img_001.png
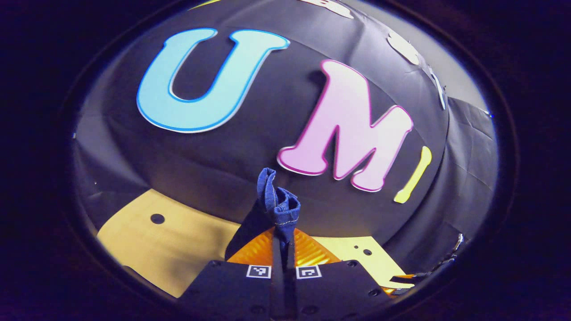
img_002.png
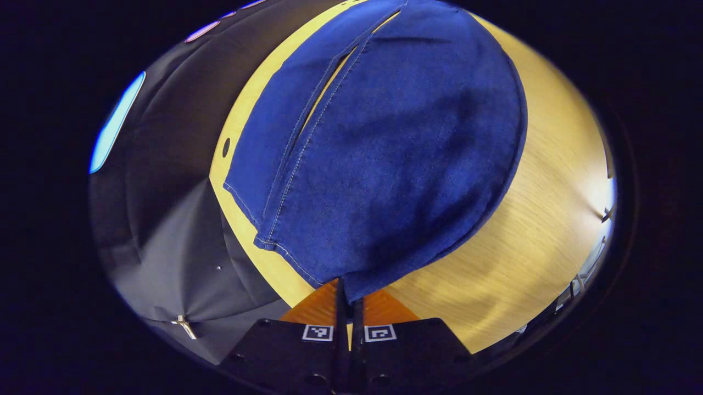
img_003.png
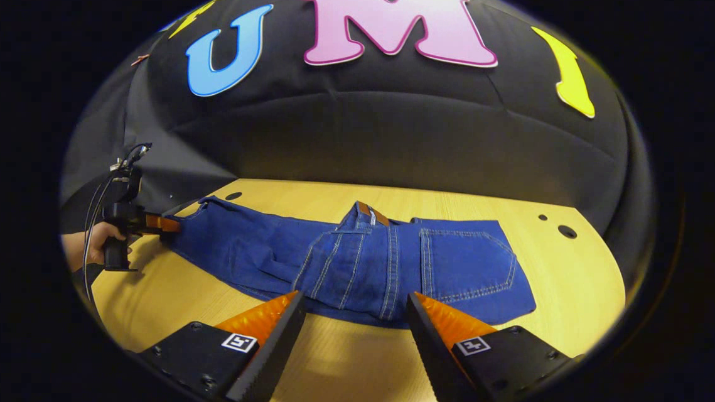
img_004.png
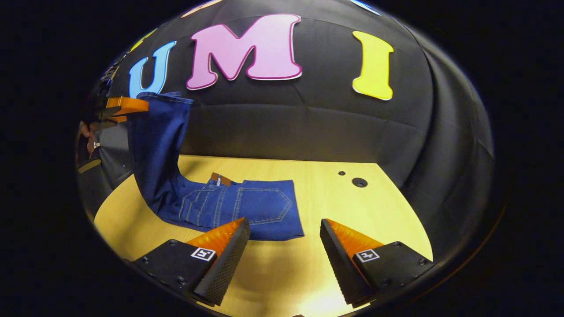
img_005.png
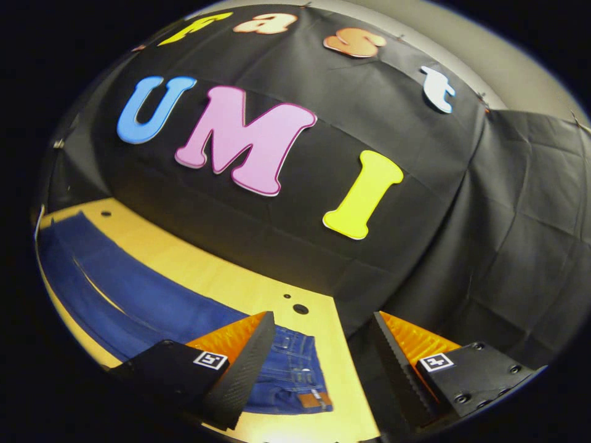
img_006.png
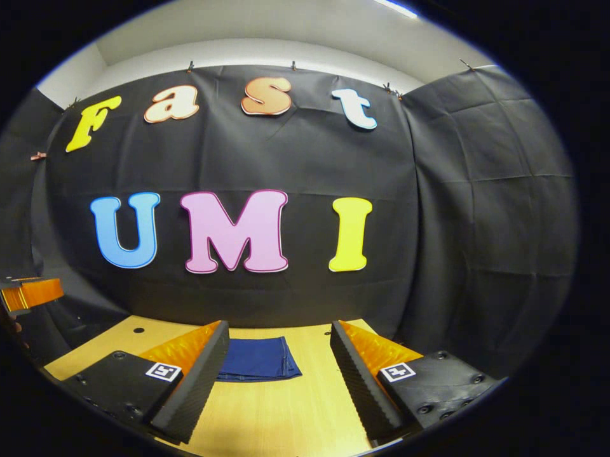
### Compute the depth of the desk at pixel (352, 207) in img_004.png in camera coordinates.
~31.5 centimetres

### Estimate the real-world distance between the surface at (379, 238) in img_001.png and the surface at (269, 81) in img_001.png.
~97.1 centimetres

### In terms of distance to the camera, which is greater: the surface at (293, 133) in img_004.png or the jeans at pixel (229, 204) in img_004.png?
the surface at (293, 133) in img_004.png

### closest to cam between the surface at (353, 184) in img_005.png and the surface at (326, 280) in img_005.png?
the surface at (353, 184) in img_005.png

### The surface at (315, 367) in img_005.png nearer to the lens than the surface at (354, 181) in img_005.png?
yes

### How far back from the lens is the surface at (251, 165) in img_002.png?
~21.7 centimetres

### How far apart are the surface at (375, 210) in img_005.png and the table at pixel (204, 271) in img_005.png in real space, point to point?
~59.6 centimetres

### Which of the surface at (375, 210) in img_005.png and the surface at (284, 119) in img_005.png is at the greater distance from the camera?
the surface at (375, 210) in img_005.png

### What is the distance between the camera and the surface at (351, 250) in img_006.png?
~75.0 centimetres

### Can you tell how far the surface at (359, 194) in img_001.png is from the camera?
~38.9 centimetres

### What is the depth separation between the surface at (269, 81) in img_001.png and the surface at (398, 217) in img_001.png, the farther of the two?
~26.1 centimetres

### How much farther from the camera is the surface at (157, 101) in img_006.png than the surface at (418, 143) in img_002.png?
43.8 centimetres

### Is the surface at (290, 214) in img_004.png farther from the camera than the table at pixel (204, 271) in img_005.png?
no

